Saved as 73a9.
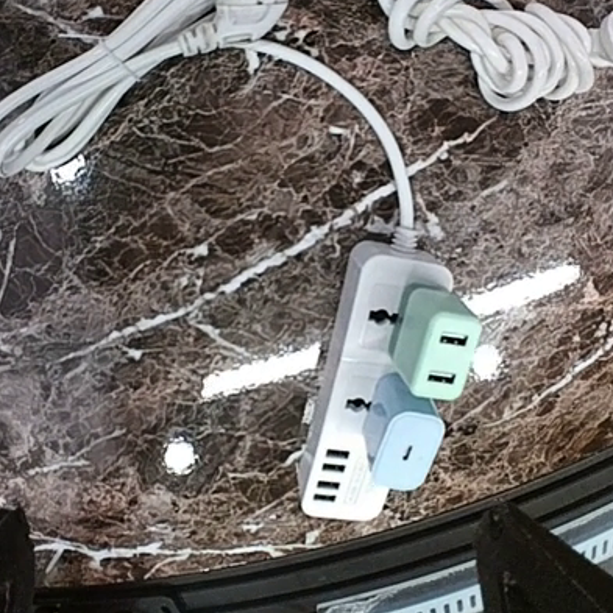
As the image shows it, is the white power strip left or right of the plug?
Left.
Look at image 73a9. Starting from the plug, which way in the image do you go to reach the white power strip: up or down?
Down.
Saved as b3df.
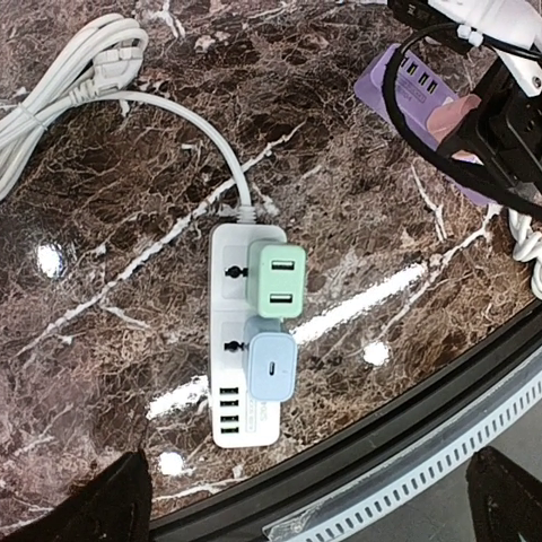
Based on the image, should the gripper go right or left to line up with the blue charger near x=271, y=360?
Left.
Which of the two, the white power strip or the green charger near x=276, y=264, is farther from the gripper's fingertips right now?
The white power strip.
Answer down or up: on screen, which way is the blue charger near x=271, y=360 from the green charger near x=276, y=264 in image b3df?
Down.
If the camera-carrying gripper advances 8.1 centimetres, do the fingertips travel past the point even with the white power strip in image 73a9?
No.
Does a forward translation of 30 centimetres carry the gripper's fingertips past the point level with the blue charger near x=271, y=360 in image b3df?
Yes.
